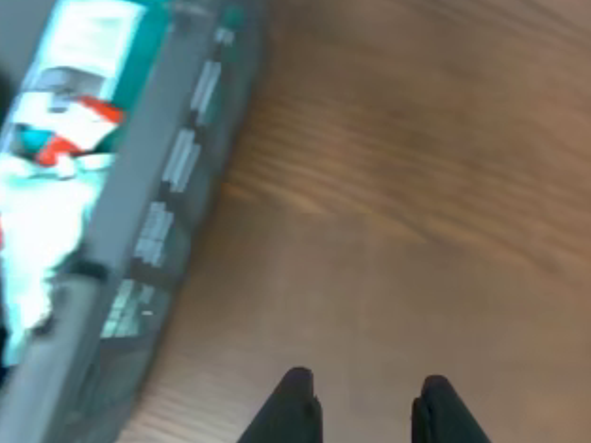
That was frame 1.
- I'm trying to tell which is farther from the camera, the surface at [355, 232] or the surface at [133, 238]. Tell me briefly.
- The surface at [355, 232], I'd say.
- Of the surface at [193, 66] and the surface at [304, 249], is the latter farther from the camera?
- Yep.
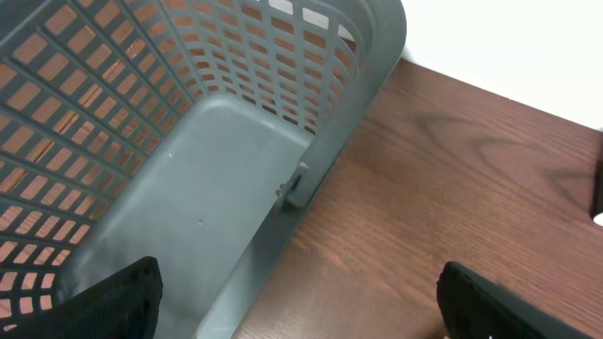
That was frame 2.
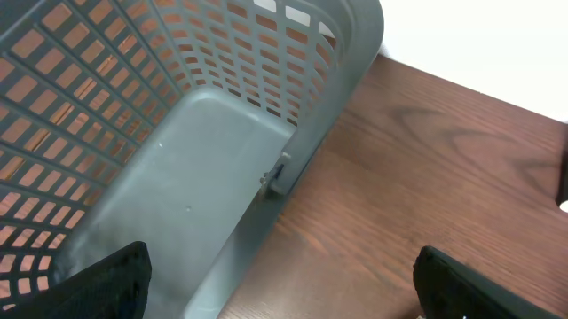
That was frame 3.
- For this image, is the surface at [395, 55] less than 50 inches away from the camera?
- Yep.
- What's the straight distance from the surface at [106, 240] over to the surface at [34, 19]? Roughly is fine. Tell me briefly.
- The distance is about 12 inches.
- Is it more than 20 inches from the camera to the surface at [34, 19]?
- Nope.
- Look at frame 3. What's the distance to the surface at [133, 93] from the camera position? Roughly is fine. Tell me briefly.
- Maybe 15 inches.
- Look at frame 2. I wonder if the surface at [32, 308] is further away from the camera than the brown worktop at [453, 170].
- Nope.
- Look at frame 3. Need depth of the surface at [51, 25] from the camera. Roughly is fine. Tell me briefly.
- It's about 10 inches away.
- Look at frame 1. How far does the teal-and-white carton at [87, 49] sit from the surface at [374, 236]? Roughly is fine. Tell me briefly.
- That's roughly 10 inches.
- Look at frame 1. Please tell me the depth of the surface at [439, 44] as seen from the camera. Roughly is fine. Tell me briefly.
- Roughly 20 inches.
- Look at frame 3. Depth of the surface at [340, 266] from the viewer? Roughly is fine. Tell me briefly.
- 16 inches from the camera.
